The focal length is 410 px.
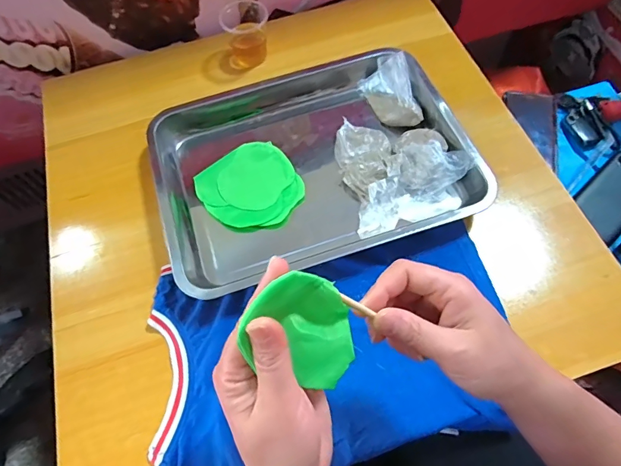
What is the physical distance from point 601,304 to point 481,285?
5.17 inches

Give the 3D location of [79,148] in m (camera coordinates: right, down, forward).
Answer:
(-0.319, -0.117, 0.563)

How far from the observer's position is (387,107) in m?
0.550

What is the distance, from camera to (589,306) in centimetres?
43.9

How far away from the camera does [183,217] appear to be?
46.9 centimetres

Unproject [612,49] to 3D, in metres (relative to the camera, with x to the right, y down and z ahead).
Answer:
(0.751, -0.456, 1.013)

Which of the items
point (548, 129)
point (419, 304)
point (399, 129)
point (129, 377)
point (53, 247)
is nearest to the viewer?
point (419, 304)

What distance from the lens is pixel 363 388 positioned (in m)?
0.392

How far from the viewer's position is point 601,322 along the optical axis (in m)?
0.435

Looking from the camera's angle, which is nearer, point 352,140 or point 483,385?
point 483,385

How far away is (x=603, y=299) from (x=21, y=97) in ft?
2.920

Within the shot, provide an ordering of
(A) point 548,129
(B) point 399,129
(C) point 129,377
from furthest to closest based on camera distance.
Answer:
(A) point 548,129 > (B) point 399,129 > (C) point 129,377

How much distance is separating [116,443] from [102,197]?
289 mm

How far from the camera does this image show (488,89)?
57.5 centimetres

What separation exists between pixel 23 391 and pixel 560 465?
25.75 inches

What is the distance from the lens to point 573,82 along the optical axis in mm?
1119

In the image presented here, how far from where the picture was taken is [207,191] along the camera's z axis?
19.43 inches

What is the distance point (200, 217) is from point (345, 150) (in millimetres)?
195

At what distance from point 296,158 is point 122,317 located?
0.913 ft

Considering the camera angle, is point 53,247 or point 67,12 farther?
point 67,12

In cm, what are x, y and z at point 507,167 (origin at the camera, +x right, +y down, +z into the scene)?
(25.1, -8.3, 51.7)

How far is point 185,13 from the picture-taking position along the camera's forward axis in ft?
2.119

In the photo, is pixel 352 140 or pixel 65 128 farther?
pixel 65 128
